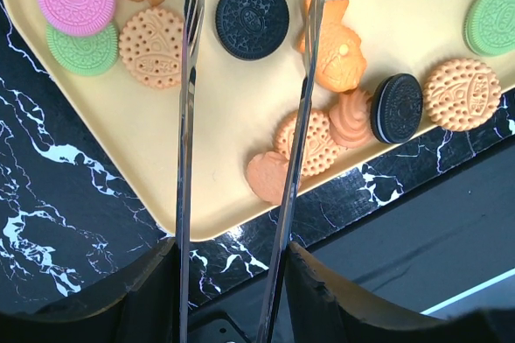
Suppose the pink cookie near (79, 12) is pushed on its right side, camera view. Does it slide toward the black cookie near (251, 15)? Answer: no
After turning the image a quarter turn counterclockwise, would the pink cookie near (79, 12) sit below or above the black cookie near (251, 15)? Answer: below
